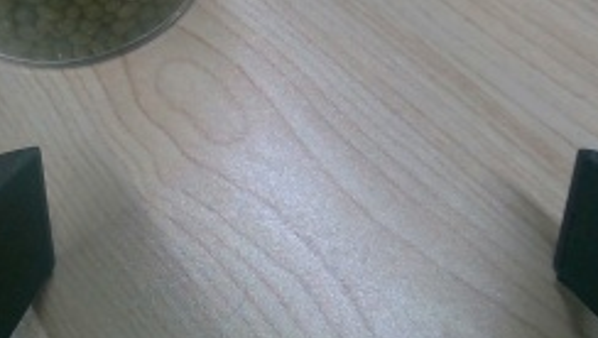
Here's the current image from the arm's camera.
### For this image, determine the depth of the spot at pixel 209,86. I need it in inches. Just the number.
4

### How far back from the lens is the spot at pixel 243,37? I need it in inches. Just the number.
4

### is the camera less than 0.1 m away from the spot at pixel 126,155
Yep.

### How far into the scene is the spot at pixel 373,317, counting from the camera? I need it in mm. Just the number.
78

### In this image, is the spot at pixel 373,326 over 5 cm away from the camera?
Yep.

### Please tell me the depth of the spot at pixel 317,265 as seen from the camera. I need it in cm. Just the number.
8

